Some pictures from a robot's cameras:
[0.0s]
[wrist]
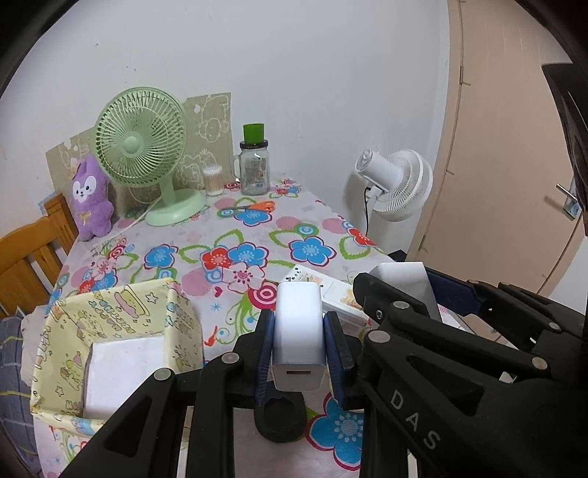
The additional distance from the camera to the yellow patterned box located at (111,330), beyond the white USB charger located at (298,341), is 10.3 centimeters.
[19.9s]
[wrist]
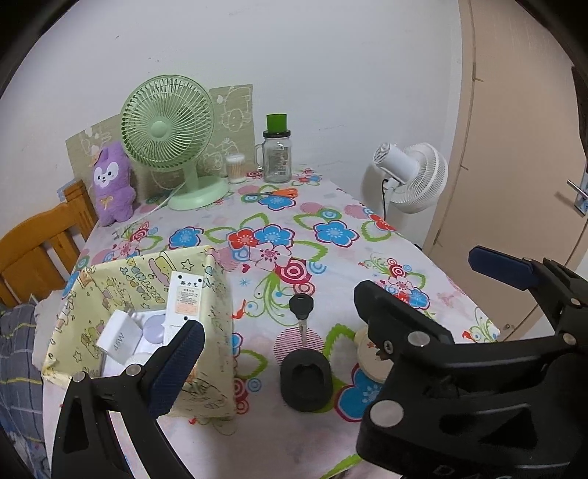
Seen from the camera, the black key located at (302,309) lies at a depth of 28.0 centimeters.
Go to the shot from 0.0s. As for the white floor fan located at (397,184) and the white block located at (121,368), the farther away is the white floor fan.
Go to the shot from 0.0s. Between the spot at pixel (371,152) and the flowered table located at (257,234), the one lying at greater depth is the spot at pixel (371,152).
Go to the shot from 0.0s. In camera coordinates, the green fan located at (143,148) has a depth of 31.1 centimeters.
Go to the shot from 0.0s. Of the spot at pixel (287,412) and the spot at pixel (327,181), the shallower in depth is the spot at pixel (287,412).
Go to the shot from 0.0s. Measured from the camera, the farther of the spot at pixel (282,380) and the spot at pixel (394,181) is the spot at pixel (394,181).
